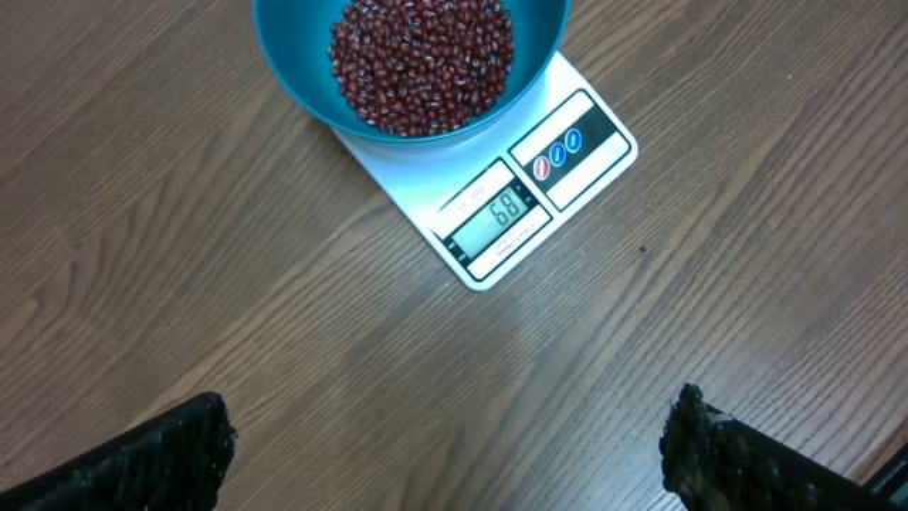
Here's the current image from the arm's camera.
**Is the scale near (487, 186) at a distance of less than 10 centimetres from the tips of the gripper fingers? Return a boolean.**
false

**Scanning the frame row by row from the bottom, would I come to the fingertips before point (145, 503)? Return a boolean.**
false

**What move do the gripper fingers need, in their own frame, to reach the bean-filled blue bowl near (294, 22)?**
10 centimetres to the left, 8 centimetres up and 23 centimetres forward

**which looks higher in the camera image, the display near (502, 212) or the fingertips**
the display near (502, 212)

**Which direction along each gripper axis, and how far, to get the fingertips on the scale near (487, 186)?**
2 centimetres to the right, 2 centimetres down and 23 centimetres forward

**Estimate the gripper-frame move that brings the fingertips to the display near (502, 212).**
3 centimetres to the right, 4 centimetres down and 22 centimetres forward

